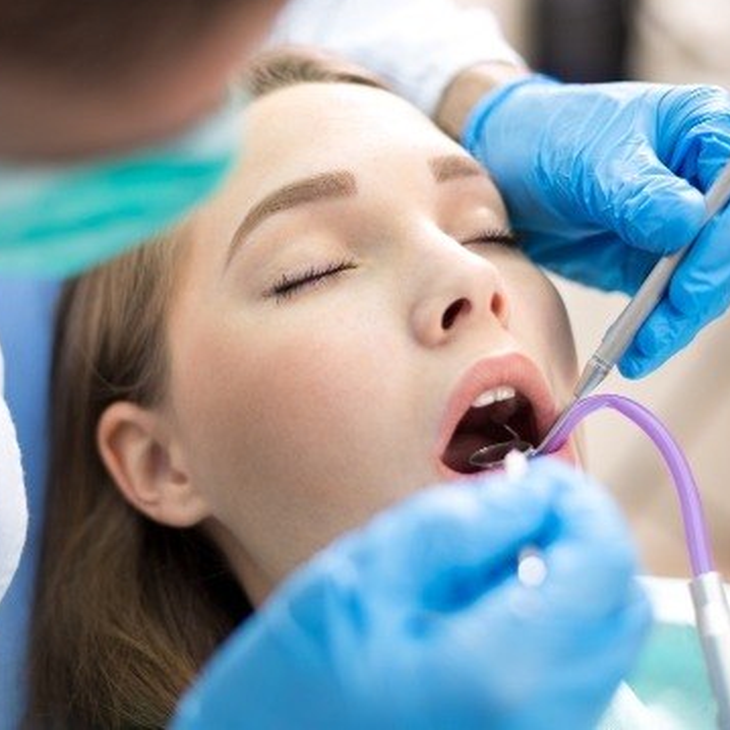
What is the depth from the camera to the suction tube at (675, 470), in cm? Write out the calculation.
Opposite edges: (544, 440), (714, 571)
Actual size parallel to the image plane ≈ 6.2 cm
Size in the image = sqrt((714 - 544)^2 + (571 - 440)^2) = 215 px
Focal length ≈ 1270 px
Distance from the camera = focal length * actual size / size in the image = 1270 * 6.2 / 215 = 36.6 cm
